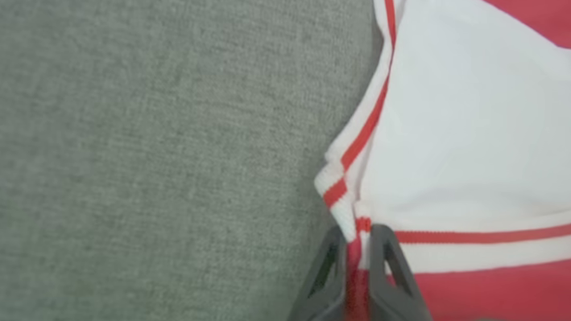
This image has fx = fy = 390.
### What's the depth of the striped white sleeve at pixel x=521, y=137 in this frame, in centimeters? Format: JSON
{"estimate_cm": 14.8}

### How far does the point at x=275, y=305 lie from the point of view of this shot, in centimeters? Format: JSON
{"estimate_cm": 10.5}

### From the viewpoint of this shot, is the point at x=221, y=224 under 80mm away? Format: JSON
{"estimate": false}

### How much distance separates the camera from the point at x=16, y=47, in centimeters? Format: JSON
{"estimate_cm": 12.8}

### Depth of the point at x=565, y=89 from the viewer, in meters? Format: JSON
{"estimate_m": 0.168}

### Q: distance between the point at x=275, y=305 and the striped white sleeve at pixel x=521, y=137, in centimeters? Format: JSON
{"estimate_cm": 11.8}

